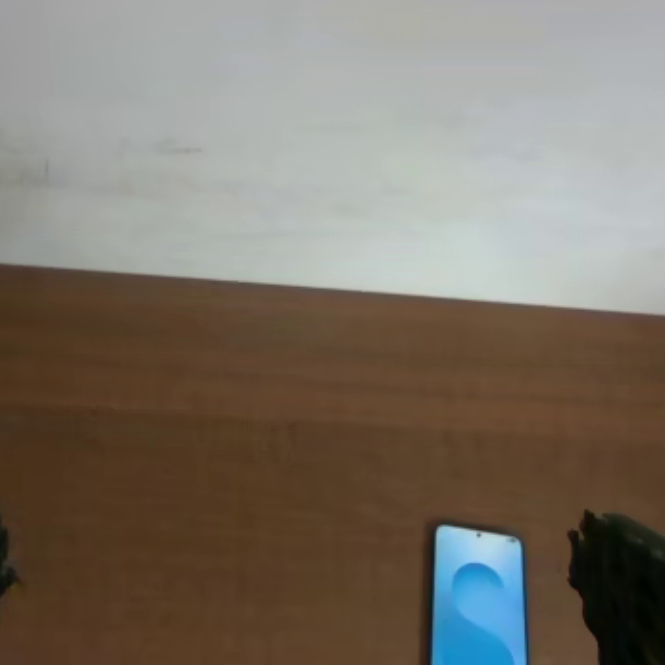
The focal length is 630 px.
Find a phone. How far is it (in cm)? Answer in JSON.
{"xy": [477, 556], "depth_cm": 51.0}
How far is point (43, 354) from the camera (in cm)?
57.7
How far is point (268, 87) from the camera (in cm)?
44.7
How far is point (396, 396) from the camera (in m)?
0.592
